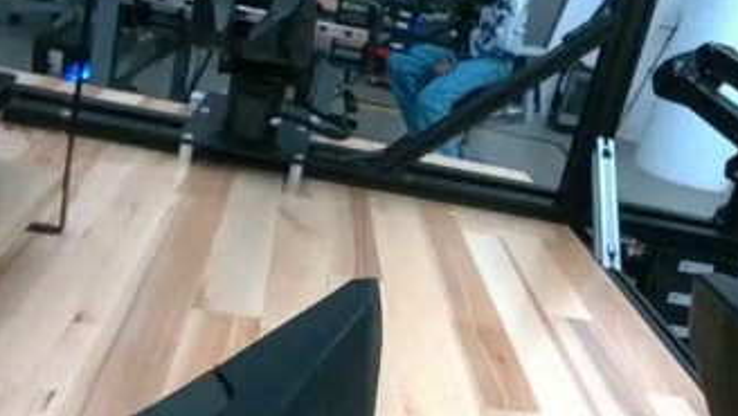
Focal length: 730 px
Has the point at <491, 230> got more than 130 cm of space between it and the camera? Yes or no?
Answer: no
Which one is farther, camera-wise: the point at <48, 324> or the point at <734, 21>?
Answer: the point at <734, 21>
closer one? the point at <619, 28> / the point at <662, 311>
Answer: the point at <619, 28>
